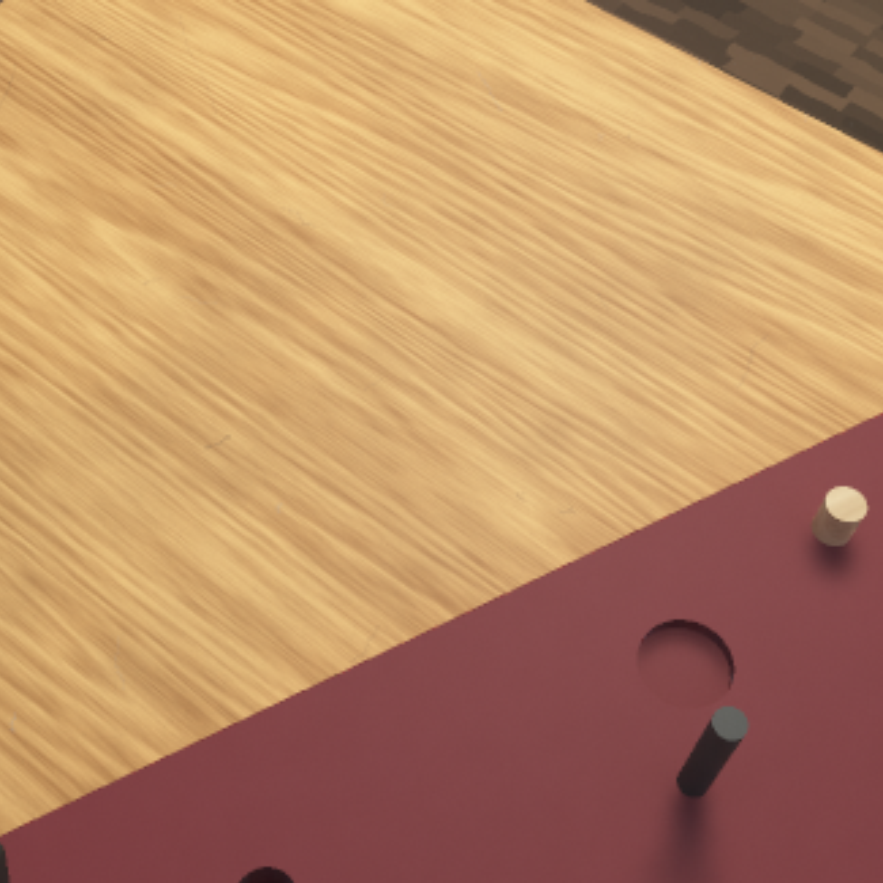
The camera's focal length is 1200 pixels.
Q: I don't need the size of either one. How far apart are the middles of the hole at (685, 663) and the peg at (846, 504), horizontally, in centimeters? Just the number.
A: 4
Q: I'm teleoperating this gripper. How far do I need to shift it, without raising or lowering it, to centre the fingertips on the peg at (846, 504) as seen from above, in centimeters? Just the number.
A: 12
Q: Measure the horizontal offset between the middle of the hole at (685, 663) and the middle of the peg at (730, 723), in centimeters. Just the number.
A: 2
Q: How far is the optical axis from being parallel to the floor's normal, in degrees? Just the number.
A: 35
